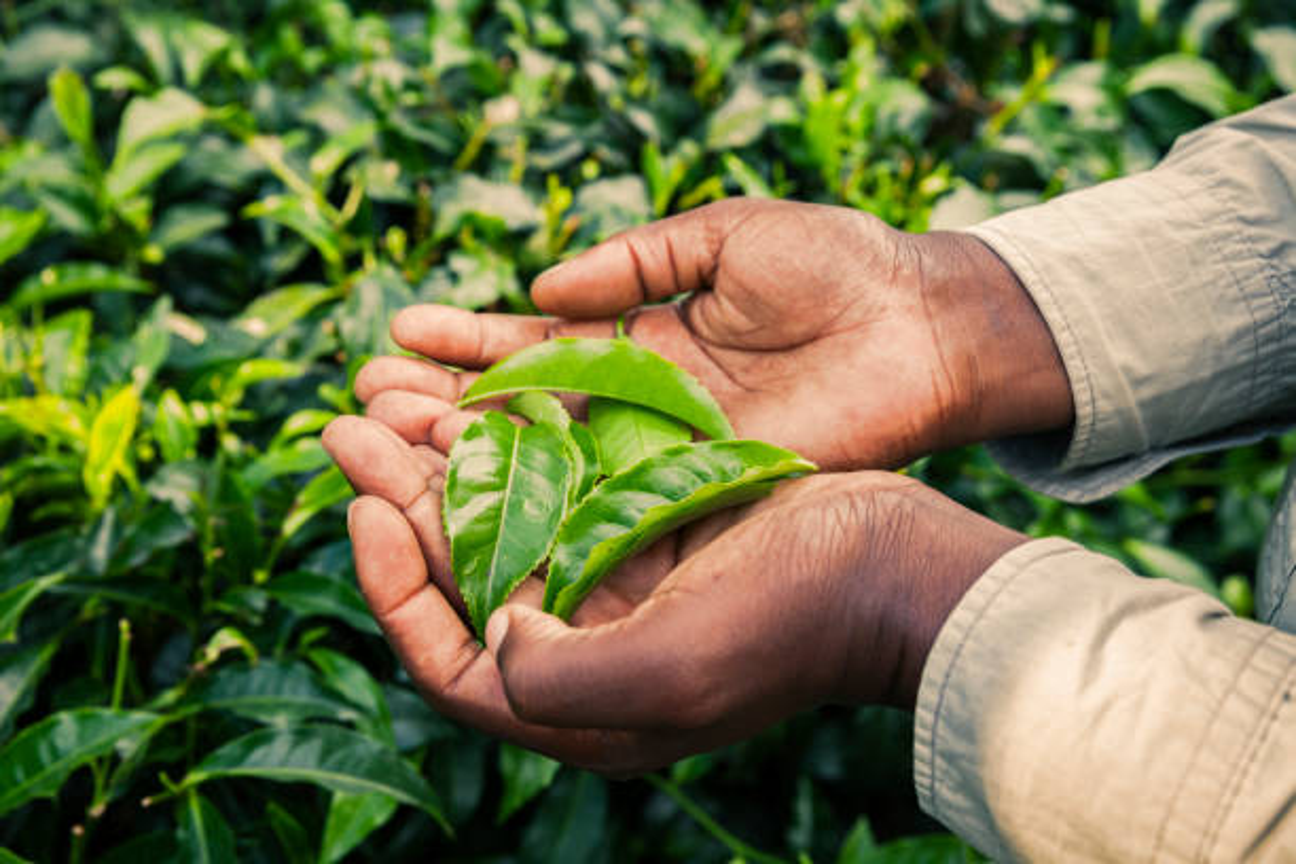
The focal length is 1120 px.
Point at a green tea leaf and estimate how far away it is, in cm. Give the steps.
Location: (604, 380)
Edge pixels: (488, 369), (718, 405)
Span in pixels = sqrt((718 - 488)^2 + (405 - 369)^2) = 233 px
True span: about 6.7 cm
Depth = focal length * true span / span in pixels = 1120 * 6.7 / 233 = 32.2 cm
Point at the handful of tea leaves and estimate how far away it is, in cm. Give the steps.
Location: (587, 469)
Edge pixels: (447, 528), (723, 414)
Span in pixels = sqrt((723 - 447)^2 + (528 - 414)^2) = 299 px
True span: about 7.9 cm
Depth = focal length * true span / span in pixels = 1120 * 7.9 / 299 = 29.6 cm
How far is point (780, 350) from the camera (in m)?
0.363
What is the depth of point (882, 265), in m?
0.358
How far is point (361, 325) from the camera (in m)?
0.370
